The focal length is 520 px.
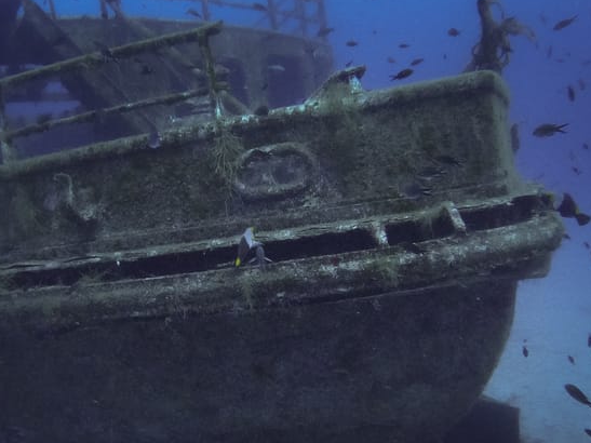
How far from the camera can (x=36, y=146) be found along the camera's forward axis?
1243cm

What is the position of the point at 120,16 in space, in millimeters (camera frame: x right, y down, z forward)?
(-2923, -3384, 8709)

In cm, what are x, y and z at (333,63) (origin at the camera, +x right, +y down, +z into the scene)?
(101, -437, 1504)

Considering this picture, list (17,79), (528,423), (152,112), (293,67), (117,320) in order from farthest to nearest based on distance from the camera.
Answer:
(293,67), (528,423), (152,112), (17,79), (117,320)

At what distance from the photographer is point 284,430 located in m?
3.47

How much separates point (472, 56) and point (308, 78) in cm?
925

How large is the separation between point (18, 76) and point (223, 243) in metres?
2.08

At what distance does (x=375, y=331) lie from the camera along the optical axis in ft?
10.6

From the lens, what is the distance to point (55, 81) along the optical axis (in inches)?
447

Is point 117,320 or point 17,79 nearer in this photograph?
point 117,320

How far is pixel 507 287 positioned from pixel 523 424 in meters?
9.22

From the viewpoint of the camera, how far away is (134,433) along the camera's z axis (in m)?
3.57

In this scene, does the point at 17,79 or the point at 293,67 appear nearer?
the point at 17,79

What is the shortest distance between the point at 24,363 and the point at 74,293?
808 mm

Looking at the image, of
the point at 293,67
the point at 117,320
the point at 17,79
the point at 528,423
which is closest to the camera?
the point at 117,320

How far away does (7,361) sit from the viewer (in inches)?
136

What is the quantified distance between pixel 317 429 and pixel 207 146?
2056 mm

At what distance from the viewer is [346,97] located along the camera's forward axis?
11.6ft

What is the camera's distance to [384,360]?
3301mm

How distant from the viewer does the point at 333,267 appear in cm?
293

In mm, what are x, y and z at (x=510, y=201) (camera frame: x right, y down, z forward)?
(1270, -109, 3244)

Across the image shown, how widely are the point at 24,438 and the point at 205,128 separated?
2.87m

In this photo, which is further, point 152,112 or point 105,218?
point 152,112
